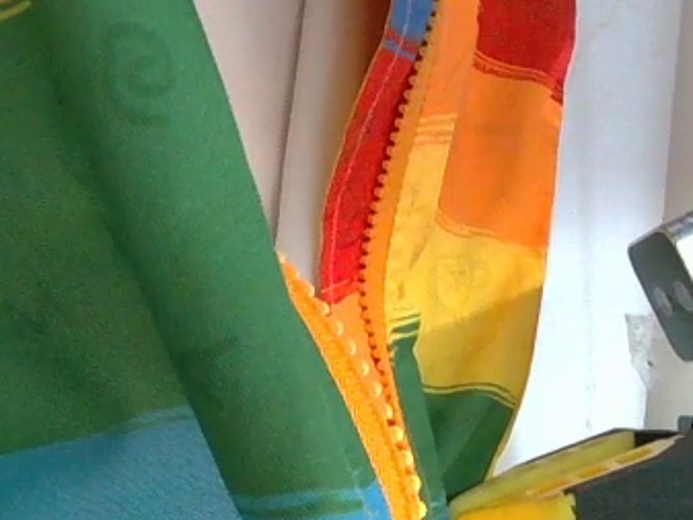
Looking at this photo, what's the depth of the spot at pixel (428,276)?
The spot at pixel (428,276) sits about 245 millimeters away.
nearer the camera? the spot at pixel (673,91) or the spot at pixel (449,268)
The spot at pixel (449,268) is nearer.
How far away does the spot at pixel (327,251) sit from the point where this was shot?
185 millimeters from the camera.
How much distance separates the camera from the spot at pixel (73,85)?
Depth: 75 millimeters.
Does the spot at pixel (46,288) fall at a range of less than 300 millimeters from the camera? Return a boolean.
True
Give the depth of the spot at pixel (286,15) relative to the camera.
I'd say 185 millimeters.
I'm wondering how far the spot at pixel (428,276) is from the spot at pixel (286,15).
Just about 92 millimeters.
